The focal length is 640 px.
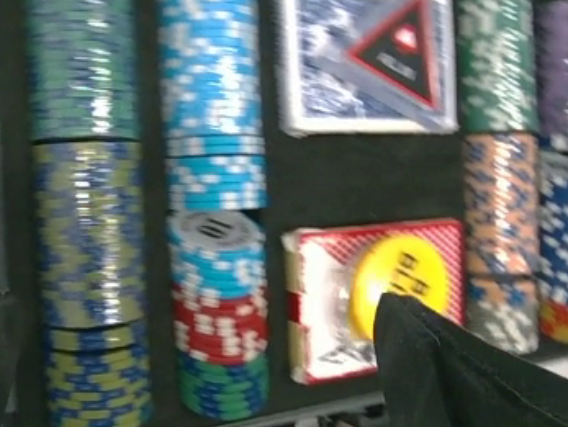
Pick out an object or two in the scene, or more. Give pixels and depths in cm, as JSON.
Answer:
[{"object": "red card deck", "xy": [326, 303], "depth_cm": 27.8}, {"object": "blue card deck", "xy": [359, 58], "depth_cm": 27.7}, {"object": "yellow disc", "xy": [403, 278], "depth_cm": 27.9}]

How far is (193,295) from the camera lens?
0.251 meters

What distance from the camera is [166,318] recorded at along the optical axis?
253 millimetres

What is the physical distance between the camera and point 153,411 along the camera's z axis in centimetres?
25.0

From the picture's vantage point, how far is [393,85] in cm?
28.5

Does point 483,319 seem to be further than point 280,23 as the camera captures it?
Yes

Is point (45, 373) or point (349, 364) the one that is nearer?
point (45, 373)

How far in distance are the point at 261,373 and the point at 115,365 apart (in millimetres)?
64

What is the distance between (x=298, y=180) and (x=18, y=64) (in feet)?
0.402

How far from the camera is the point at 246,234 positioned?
0.860 ft

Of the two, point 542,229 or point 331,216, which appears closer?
point 331,216

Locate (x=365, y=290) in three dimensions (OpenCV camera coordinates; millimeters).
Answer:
(33, 32, 270)

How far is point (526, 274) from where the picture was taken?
32.5 cm

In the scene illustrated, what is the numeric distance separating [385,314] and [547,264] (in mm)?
245

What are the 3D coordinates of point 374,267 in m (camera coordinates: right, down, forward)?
(0.037, 0.023, 0.271)

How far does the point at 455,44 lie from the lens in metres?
0.325

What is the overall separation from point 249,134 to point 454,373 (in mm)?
165

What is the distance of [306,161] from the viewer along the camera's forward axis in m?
0.282
